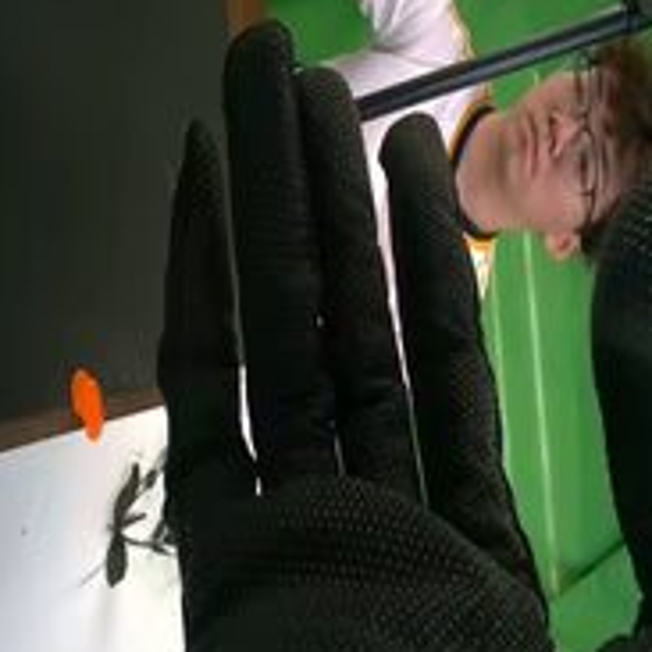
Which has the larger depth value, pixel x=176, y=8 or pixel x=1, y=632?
My answer is pixel x=176, y=8.
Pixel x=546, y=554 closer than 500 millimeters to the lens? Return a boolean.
False
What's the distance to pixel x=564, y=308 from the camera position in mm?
About 1198 millimeters.
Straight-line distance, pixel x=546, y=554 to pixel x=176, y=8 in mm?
About 1280 millimeters, straight-line.
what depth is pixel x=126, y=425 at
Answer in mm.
The depth is 228 millimeters.
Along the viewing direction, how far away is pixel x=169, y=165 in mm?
Maybe 290 millimeters.
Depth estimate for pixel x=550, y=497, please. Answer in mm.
Maybe 1189 millimeters.
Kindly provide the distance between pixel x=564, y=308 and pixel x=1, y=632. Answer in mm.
Best guess: 1349 millimeters.
